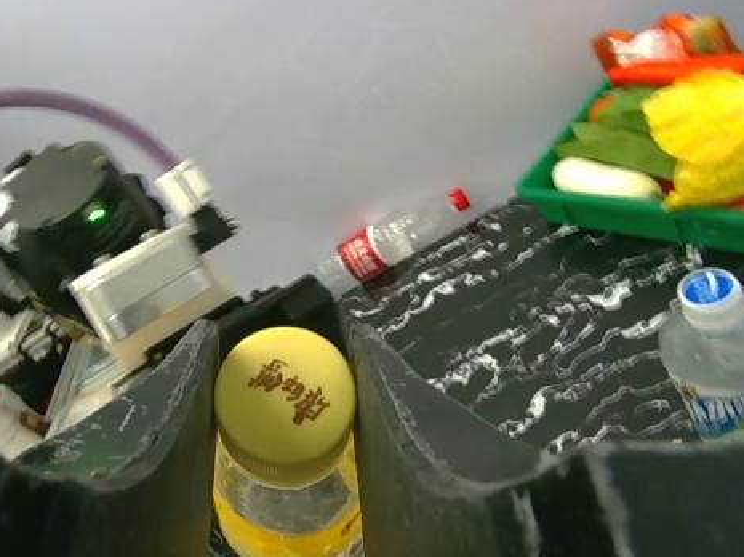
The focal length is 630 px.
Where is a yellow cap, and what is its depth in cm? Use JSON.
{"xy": [285, 384], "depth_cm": 12.6}
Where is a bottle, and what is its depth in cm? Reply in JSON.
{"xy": [285, 485], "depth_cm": 12.5}
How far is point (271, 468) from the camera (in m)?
0.122
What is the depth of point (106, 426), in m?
0.085
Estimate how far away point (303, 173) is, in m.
0.852
